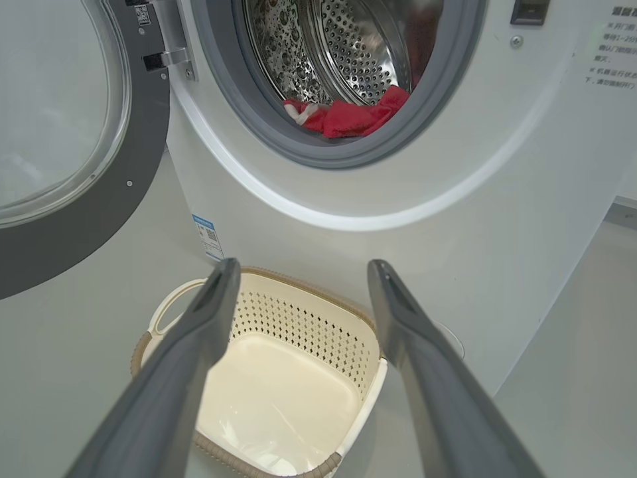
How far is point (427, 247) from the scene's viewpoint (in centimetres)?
35.8

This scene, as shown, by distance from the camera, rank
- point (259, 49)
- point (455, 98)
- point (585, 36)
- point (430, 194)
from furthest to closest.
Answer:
point (259, 49), point (430, 194), point (455, 98), point (585, 36)

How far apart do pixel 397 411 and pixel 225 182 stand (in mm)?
408

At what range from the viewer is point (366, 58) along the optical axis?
64.7cm

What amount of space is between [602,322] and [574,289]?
0.07 meters

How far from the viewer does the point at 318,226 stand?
0.43 m

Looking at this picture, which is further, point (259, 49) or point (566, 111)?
point (259, 49)

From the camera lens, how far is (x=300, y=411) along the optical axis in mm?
449

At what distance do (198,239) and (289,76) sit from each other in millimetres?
413

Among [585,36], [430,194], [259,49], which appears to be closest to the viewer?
[585,36]

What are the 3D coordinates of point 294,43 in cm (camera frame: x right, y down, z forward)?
(-4.5, -37.2, 61.3)

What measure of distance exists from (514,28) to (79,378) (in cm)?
69.0

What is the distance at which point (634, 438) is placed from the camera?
0.43m

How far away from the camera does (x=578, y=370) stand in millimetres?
504

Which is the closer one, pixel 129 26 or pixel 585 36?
pixel 585 36

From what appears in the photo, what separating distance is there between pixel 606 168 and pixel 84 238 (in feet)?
1.68

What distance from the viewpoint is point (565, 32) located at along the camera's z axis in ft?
0.71

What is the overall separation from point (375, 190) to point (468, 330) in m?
0.20

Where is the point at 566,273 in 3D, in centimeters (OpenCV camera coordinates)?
(21.3, 2.9, 29.6)

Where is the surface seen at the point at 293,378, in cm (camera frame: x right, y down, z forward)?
(-3.8, 20.8, 48.7)

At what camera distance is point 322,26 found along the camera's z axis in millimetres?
630

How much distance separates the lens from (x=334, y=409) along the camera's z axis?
17.71 inches

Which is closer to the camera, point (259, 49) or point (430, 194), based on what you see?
point (430, 194)
